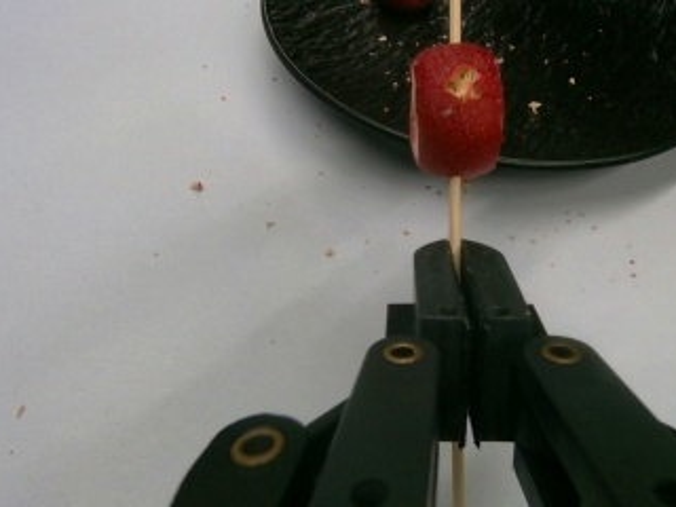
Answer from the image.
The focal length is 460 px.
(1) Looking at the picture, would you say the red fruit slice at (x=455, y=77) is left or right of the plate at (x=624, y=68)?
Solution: left
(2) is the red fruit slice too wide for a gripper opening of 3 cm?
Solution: no
